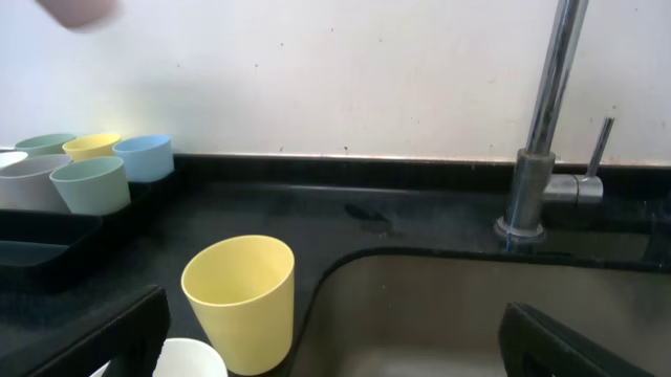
Input: Estimate depth: the spot at 311,49.
Output: 45.3 cm
Input: closer to camera: the spot at 130,342 or the spot at 186,58?
Output: the spot at 130,342
Input: Compute the depth of the spot at 269,221 in camera coordinates.
Output: 45.7 cm
Input: The spot at 311,49 to the spot at 186,58, how far?
Output: 18.4 cm
Input: Report the depth value at the spot at 626,114.
Output: 42.5 cm
Input: Range to the spot at 212,28?
Output: 46.1 cm
Input: Work out how far the spot at 212,28 is from the spot at 130,342.
Output: 47.4 cm
Input: What's the depth of the spot at 180,295 in this frame?
Output: 34.2 cm
